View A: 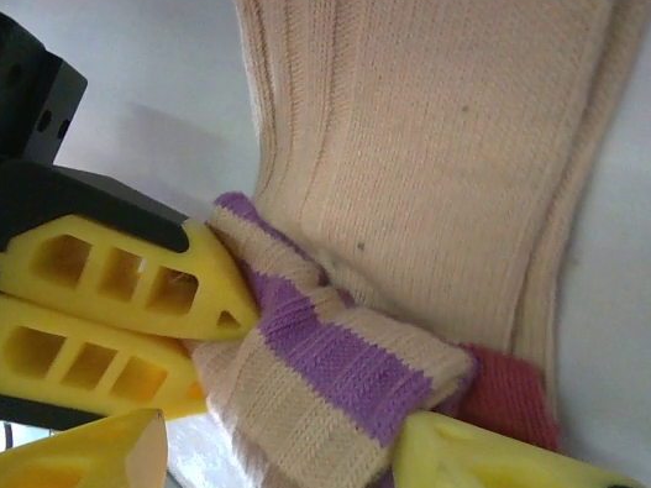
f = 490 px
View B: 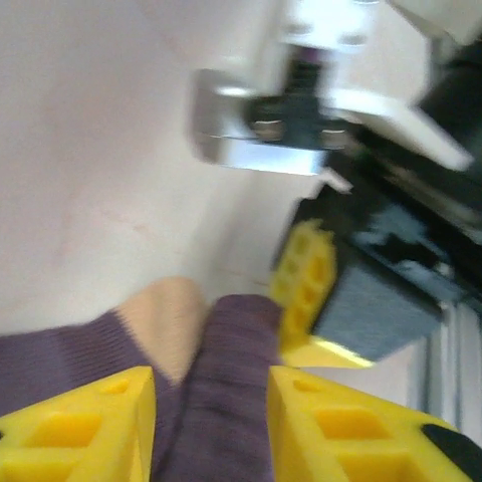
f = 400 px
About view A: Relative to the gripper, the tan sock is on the right.
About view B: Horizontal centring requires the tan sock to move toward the right.
